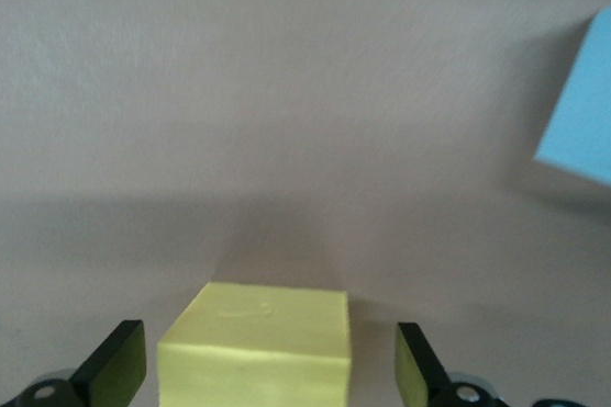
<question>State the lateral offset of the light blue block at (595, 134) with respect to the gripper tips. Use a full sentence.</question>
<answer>The horizontal offset in the image from the tool tip to the light blue block at (595, 134) is 11.1 cm right.</answer>
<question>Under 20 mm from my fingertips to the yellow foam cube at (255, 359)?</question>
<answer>No.</answer>
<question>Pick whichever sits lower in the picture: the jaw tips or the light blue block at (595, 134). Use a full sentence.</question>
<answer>The jaw tips are lower in the picture.</answer>
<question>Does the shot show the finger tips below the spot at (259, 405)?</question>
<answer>No.</answer>
